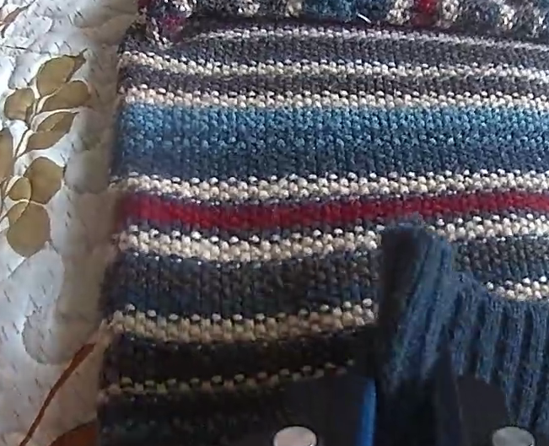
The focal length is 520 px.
**Give a pixel on a striped knit sweater, and its distance along the optical axis in inches. Write 'n/a' for anything that's not in the picture.**
<484, 137>, 8 inches

